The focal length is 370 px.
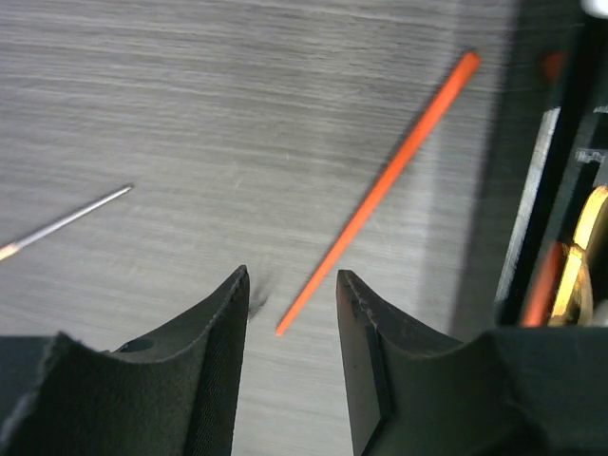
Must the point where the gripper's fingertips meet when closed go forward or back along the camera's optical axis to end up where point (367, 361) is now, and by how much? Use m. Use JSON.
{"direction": "back", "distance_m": 0.065}

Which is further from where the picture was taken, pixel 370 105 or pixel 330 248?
pixel 330 248

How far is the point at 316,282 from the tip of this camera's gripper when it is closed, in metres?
0.075

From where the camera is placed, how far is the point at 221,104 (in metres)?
0.186

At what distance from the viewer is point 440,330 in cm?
22.1

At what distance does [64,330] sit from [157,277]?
4.24 inches

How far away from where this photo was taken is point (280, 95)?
0.179 meters

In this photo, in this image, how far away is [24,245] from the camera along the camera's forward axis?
253 millimetres

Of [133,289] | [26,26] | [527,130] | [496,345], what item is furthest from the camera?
[133,289]

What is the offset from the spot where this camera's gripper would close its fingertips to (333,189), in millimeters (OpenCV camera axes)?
(18, -39, 46)

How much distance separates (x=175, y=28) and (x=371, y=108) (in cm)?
10.0

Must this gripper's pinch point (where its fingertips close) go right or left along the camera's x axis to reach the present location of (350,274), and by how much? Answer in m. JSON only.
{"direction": "right", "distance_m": 0.020}

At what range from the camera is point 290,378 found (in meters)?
0.263

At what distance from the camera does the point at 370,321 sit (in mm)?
91

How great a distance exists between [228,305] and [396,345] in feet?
0.164

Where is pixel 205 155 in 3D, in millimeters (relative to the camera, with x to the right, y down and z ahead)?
(-53, -40, 199)

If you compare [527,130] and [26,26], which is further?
[26,26]

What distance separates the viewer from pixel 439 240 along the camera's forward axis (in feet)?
0.646

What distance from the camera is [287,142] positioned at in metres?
0.188

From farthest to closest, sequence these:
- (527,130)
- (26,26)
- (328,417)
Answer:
(328,417) > (26,26) > (527,130)

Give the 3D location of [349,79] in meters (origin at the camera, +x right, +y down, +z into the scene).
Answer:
(0.020, -0.069, 0.170)

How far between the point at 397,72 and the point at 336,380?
196 millimetres

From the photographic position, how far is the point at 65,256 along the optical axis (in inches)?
9.87

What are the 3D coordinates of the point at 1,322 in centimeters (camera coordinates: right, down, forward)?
(-24.2, 7.4, 29.4)

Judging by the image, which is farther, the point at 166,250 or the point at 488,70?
the point at 166,250

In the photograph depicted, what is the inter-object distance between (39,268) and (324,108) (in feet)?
0.754

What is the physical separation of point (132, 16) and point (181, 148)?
0.065 metres
